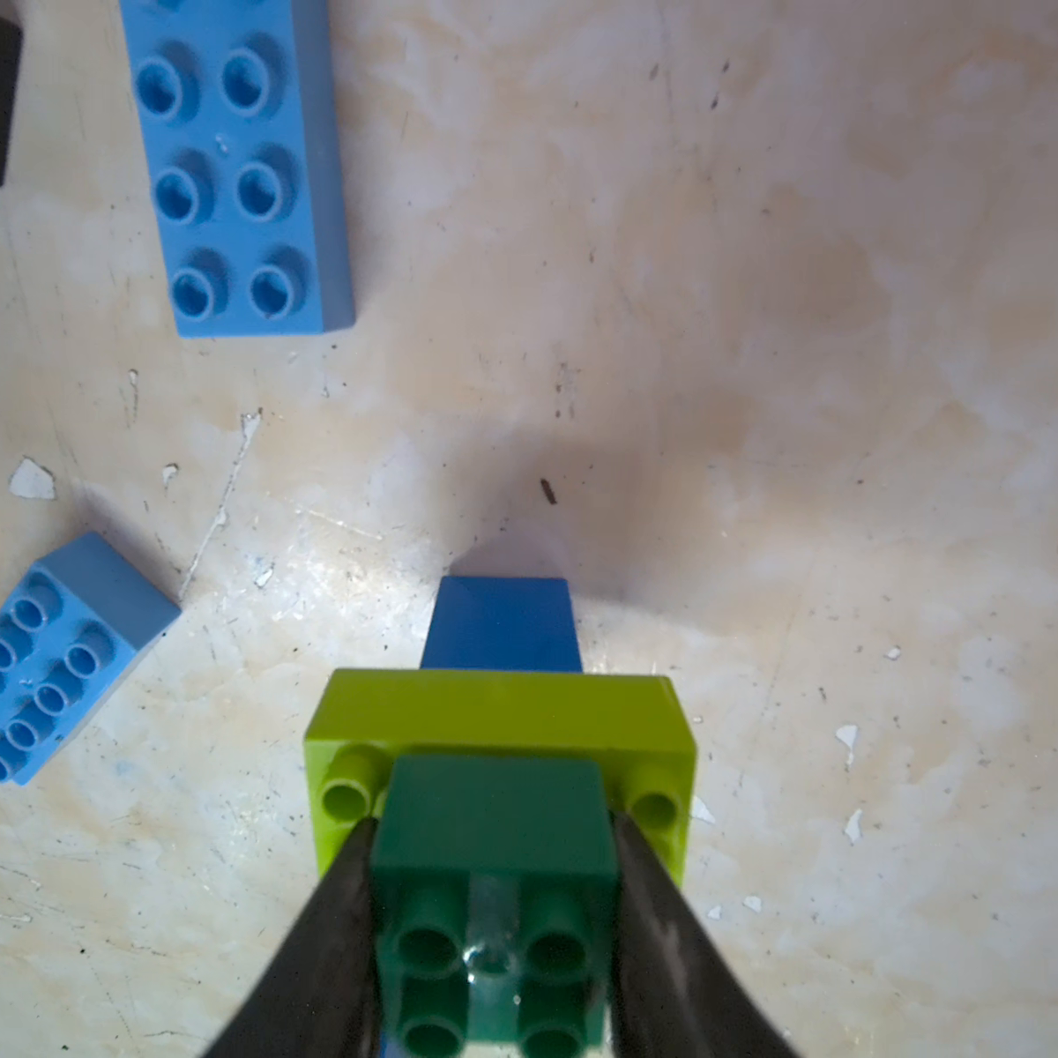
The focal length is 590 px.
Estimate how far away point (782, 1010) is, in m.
0.185
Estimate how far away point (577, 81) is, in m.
0.116
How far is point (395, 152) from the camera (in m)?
0.124
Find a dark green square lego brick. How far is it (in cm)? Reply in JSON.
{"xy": [491, 853], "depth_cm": 7.9}
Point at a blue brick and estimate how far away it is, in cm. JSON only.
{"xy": [74, 629], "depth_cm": 14.7}
